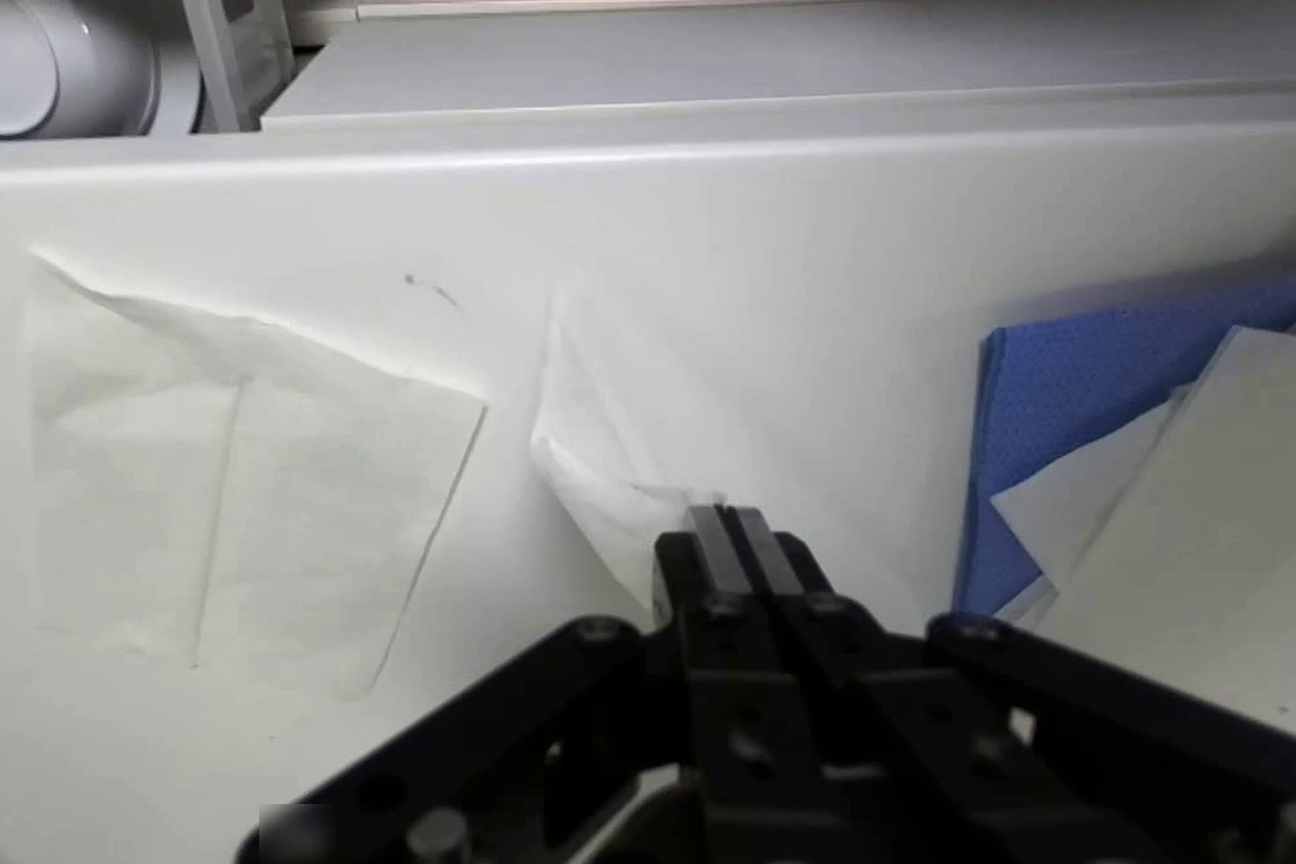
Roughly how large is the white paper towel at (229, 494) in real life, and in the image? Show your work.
True size ≈ 15.4 cm
Edges: (33, 443), (428, 546)
Apparent size = √((428 − 33)² + (546 − 443)²) = 408 px
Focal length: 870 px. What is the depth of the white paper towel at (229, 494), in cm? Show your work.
Depth = focal length × true size / apparent size = 870 × 15.4 / 408 = 32.8 cm
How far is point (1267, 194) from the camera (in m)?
0.269
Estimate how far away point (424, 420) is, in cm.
32.2
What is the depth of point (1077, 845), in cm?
7.4
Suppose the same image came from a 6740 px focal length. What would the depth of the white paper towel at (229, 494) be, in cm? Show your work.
Depth = focal length × true size / apparent size = 6740 × 15.4 / 408 = 254.4 cm
